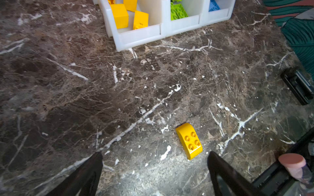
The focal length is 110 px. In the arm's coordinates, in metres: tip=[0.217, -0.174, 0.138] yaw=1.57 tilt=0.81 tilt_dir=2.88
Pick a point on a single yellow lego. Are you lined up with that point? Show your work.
Single yellow lego: at (189, 141)
Going straight down, the gripper lands at: (135, 143)
Gap right in the picture ≈ 0.103 m
Gap up in the picture ≈ 0.003 m
Picture right, in the arm's axes = (cos(yaw), sin(yaw)) = (cos(1.57), sin(1.57)) = (0.001, 1.000)
Picture up, in the arm's axes = (-sin(yaw), cos(yaw)) = (-1.000, 0.001)
Move = gap right · picture right + gap up · picture up = 0.103 · (0.001, 1.000) + 0.003 · (-1.000, 0.001) = (-0.003, 0.103) m
Goal = tip + move = (0.217, -0.174) + (-0.003, 0.103) = (0.214, -0.071) m
Distance to move = √((-0.003)² + 0.103²) = 0.103 m
Lined up (within 0.02 m)? 0.103 ≥ 0.02, so no
